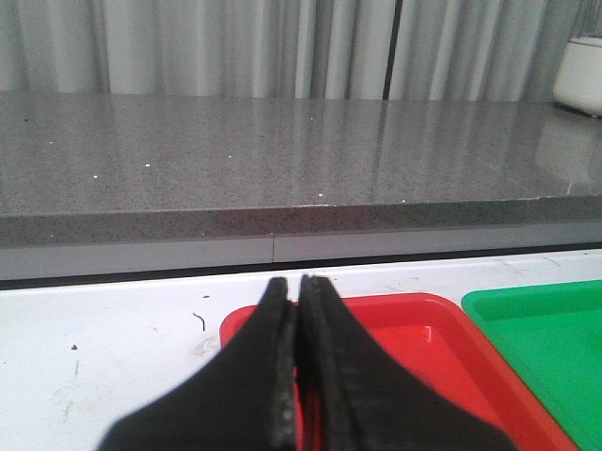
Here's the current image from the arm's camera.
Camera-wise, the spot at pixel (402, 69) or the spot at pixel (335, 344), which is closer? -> the spot at pixel (335, 344)
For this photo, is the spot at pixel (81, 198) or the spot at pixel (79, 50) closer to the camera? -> the spot at pixel (81, 198)
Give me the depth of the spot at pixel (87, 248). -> about 56.1 centimetres
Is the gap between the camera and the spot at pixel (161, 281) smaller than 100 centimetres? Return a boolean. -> true
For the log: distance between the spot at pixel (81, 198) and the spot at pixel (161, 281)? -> about 14.0 centimetres
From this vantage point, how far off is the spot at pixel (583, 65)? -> about 115.8 centimetres
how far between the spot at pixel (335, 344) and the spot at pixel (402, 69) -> about 123.2 centimetres
